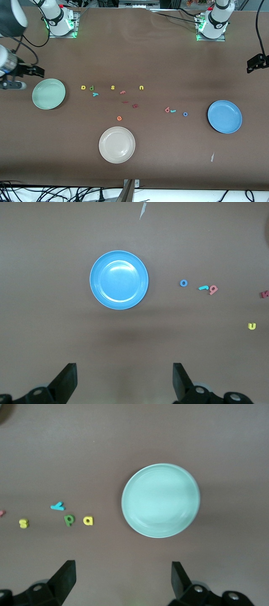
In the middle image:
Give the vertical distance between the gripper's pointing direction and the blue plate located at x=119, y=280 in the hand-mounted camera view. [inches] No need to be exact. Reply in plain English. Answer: In the wrist view, the vertical jog that puts the tool tip in line with the blue plate located at x=119, y=280 is 4 inches up.
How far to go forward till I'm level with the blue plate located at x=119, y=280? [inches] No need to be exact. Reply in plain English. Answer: The along-axis distance from the fingertips to the blue plate located at x=119, y=280 works out to 16 inches.
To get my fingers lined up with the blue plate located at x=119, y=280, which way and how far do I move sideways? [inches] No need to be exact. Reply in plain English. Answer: The arm's lateral step to align the jaws with the blue plate located at x=119, y=280 is 2 inches left.
